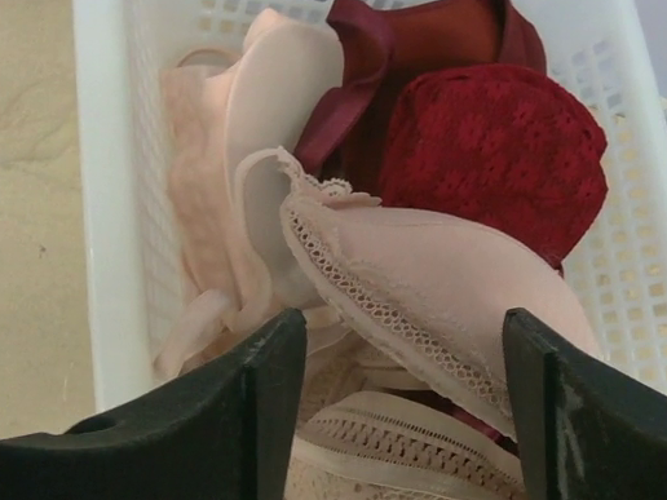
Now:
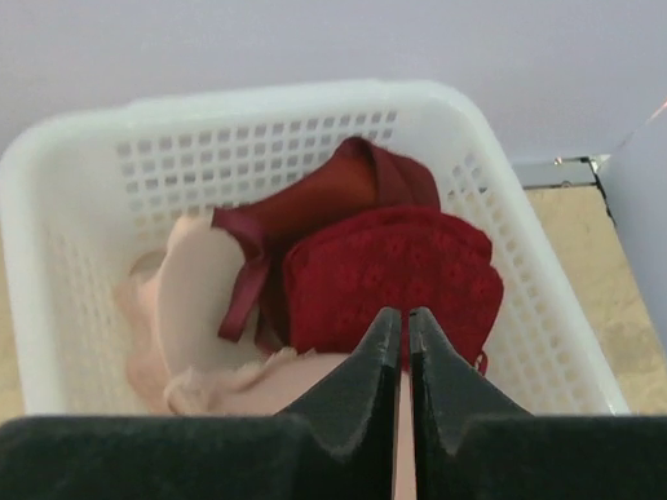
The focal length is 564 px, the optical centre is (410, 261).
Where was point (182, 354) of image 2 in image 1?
[250, 172]
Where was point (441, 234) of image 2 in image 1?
[568, 116]
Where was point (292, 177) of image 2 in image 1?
[396, 7]
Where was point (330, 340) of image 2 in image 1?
[427, 204]
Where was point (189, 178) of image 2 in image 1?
out of view
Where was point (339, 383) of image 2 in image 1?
on the gripper
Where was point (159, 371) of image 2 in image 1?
[216, 188]
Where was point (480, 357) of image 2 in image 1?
[557, 271]
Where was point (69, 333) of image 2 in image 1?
[134, 98]
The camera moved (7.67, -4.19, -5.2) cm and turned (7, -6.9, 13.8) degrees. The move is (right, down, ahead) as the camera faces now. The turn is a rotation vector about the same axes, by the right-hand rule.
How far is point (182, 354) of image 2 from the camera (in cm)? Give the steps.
Same point in image 1: (250, 172)
Lens distortion: small
Without the rotation = (250, 172) rotated by (-7, 6.9, -13.8) degrees = (314, 274)
Disparity in x = 314 - 182 = 132 px
Pixels from centre = 314 - 410 = -96 px
Depth = (focal length * move right - pixels from centre * move ahead) / disparity = (564 * 7.67 - (-96) * (-5.2)) / 132 = (4325.88 - 499.2) / 132 = 3826.68 / 132 = 29.0 cm
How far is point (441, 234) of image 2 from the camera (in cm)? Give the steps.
Same point in image 1: (568, 116)
Lens distortion: small
Without the rotation = (568, 116) rotated by (-7, 6.9, -13.8) degrees = (606, 141)
Disparity in x = 606 - 441 = 165 px
Pixels from centre = 606 - 410 = 196 px
Depth = (focal length * move right - pixels from centre * move ahead) / disparity = (564 * 7.67 - 196 * (-5.2)) / 165 = (4325.88 - (-1019.2)) / 165 = 5345.08 / 165 = 32.4 cm
